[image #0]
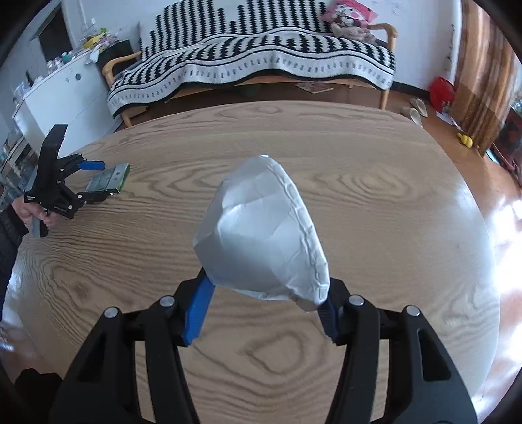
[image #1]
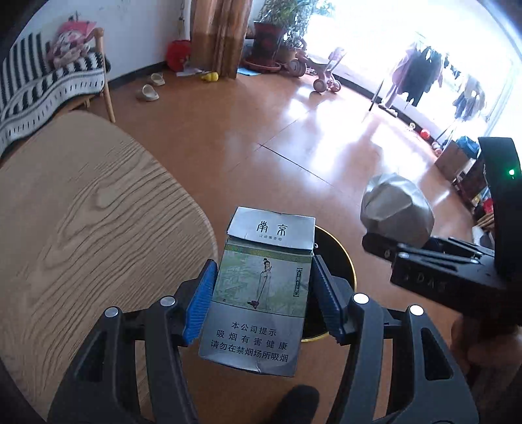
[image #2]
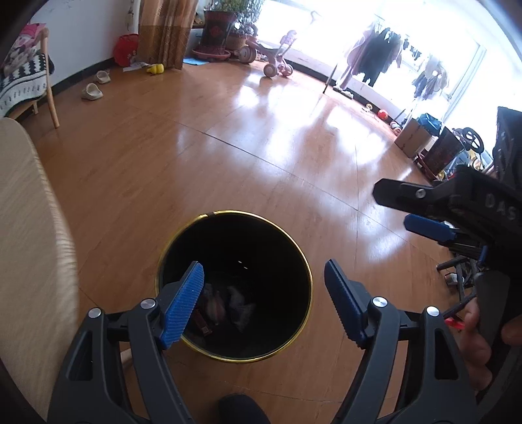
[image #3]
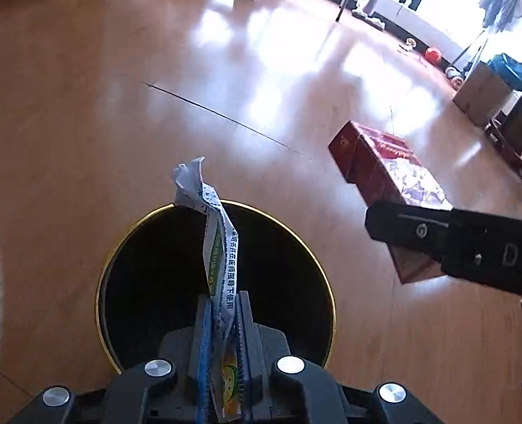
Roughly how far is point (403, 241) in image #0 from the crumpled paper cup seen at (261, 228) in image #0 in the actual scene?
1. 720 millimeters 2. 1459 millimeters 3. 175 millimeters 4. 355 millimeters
3
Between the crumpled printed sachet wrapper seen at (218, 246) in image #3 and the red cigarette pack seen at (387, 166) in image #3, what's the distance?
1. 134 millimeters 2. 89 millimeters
2
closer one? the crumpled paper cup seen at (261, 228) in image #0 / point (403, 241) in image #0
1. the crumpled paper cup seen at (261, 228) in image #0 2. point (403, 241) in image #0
1
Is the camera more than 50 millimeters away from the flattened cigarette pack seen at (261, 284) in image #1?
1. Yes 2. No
1
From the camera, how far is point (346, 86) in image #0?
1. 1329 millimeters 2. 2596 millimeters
1
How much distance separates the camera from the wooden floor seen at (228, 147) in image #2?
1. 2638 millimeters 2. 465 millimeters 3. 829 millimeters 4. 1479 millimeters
3
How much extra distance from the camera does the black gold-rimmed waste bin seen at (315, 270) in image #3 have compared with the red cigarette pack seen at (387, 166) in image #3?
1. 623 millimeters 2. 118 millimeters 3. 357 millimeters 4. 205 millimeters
4
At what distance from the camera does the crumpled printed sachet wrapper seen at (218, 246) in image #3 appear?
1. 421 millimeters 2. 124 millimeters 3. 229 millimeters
2
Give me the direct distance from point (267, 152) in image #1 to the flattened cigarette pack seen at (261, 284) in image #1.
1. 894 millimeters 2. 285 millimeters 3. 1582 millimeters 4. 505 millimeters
1
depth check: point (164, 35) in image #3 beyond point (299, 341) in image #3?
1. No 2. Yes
2
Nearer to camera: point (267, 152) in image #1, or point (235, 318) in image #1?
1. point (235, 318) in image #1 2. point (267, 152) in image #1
1
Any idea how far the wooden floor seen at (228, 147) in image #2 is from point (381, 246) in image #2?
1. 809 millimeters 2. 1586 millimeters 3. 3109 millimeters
1
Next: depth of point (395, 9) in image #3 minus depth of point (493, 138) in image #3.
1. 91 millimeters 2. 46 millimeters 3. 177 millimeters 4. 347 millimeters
4
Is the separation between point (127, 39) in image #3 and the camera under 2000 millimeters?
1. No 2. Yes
2
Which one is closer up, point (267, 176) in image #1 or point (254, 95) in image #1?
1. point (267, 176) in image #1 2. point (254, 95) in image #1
1
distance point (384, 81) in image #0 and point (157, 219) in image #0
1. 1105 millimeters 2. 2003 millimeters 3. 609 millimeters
1
